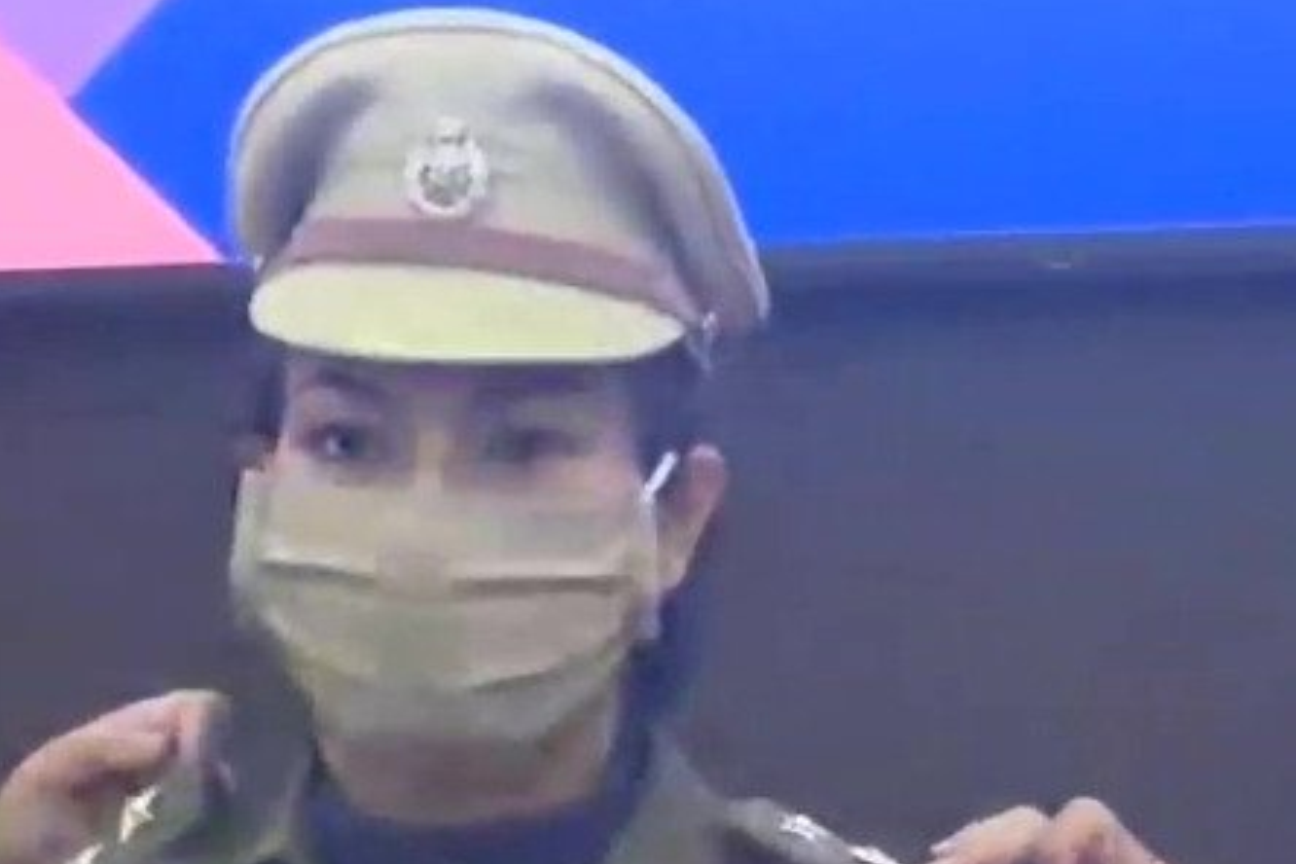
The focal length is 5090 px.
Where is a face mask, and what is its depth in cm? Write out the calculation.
Location: (448, 602)
Edge pixels: (237, 591), (652, 614)
Size in pixels = √((652 - 237)² + (614 - 591)²) = 416 px
Physical size ≈ 14.0 cm
Distance from the camera = focal length × physical size / size in pixels = 5090 × 14.0 / 416 = 171.3 cm
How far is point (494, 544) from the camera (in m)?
1.709
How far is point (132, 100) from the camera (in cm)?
221.5
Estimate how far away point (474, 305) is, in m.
1.692
